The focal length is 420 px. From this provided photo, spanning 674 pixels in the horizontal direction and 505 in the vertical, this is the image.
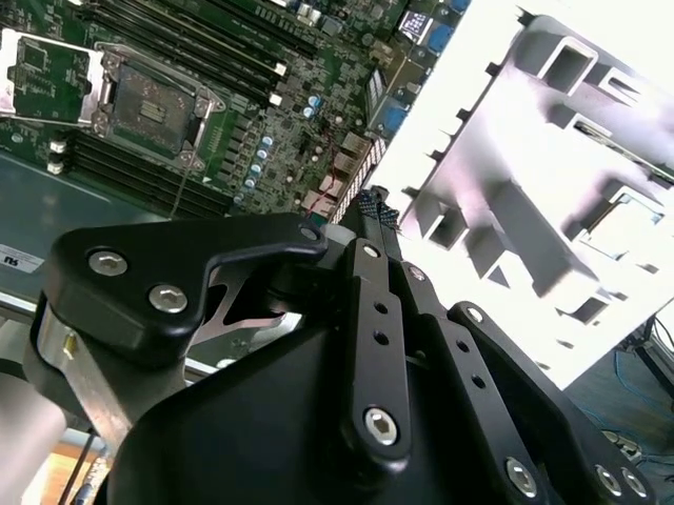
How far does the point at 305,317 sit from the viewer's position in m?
0.11

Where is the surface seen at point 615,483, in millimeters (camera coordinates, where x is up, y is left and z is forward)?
(-43, -52, 77)

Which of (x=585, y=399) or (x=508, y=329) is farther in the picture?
(x=585, y=399)

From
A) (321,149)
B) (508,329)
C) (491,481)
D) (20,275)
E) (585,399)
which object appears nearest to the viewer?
(491,481)

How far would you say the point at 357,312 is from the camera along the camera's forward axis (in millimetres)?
87

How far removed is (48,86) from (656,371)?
4.439 feet

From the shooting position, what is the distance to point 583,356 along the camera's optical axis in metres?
0.48

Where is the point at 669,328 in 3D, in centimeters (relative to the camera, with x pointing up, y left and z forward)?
(-25.4, -108.2, 133.8)

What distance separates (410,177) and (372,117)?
0.505 feet

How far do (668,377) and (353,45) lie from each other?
1196mm

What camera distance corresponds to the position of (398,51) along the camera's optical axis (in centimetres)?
23.3

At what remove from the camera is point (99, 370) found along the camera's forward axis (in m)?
0.07

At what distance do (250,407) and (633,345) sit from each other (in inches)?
52.49

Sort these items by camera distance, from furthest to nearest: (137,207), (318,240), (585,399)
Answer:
(585,399)
(137,207)
(318,240)

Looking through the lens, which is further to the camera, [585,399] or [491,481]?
[585,399]

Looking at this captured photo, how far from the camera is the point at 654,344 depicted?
110.8 centimetres

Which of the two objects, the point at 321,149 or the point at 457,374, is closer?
the point at 457,374

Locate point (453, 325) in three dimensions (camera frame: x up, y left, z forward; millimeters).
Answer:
(-18, -29, 101)

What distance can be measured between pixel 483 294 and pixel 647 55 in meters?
0.24

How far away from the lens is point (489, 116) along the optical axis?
0.34 m

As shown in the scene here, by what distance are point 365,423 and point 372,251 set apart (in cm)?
6.6

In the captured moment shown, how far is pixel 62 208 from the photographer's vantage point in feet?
1.09

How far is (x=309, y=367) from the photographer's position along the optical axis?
0.254ft
